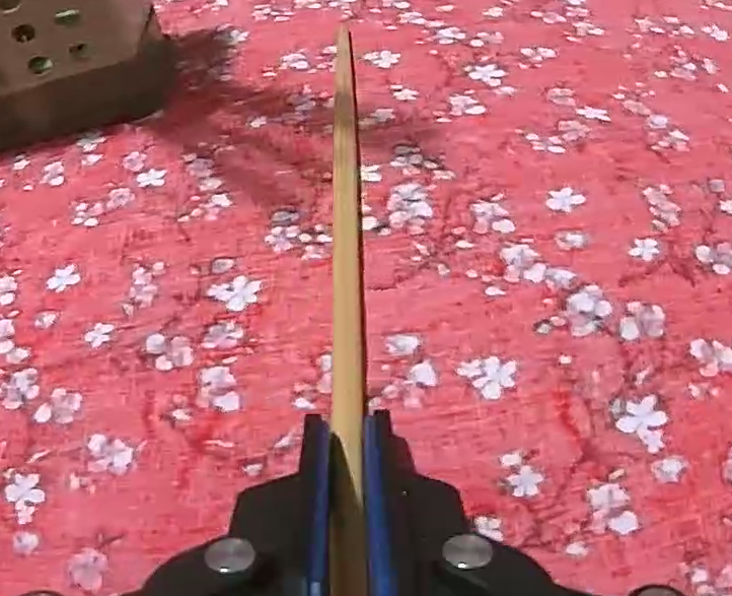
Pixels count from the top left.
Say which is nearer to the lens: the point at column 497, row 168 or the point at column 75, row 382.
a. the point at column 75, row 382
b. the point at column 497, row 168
a
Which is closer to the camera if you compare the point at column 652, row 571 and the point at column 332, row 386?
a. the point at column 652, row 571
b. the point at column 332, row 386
a
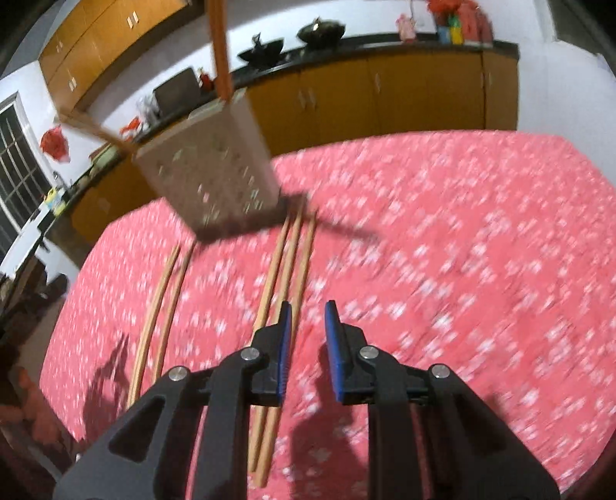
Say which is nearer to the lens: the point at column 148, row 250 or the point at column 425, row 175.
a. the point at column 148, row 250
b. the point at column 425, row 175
b
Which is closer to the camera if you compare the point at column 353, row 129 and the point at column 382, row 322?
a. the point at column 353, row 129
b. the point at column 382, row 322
b
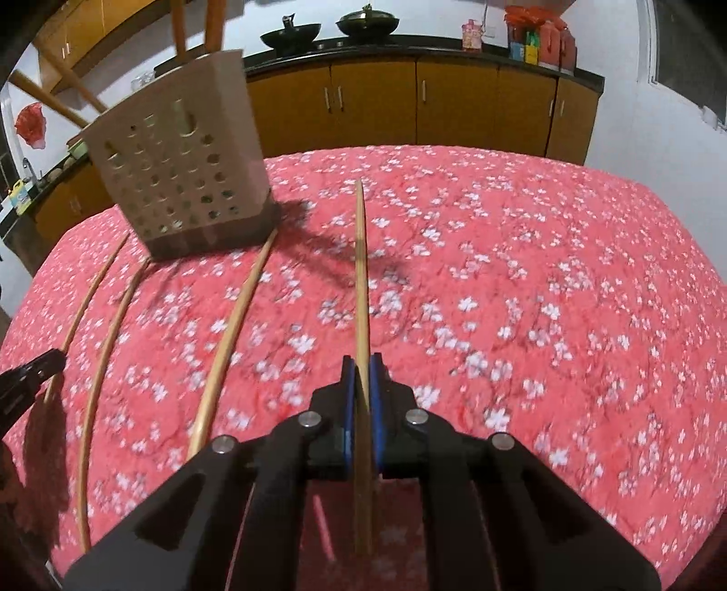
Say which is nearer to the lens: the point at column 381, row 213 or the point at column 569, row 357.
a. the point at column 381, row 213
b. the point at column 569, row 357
b
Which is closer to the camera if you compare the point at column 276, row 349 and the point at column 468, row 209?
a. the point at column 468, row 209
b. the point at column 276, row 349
b
